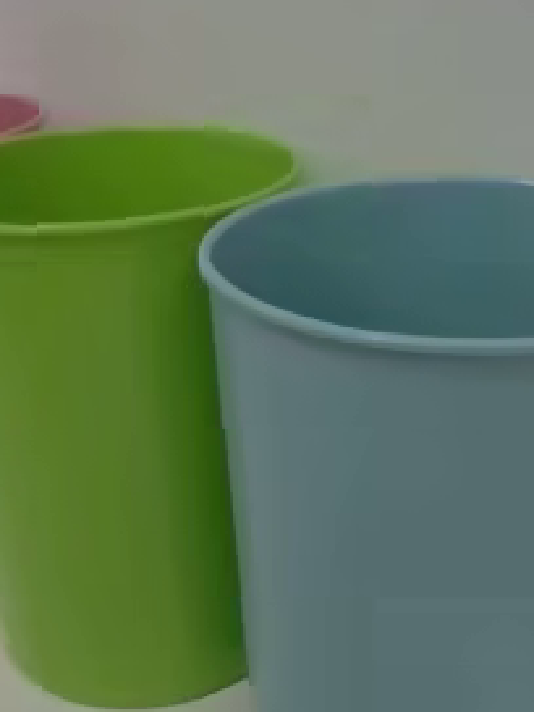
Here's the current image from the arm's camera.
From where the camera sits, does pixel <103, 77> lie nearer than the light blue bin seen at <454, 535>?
Nope.

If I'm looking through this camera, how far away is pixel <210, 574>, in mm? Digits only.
432

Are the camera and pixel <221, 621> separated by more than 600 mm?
Nope.

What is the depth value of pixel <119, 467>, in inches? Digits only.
15.8

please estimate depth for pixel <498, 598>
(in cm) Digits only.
29.1

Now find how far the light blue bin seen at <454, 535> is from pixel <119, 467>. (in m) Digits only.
0.162

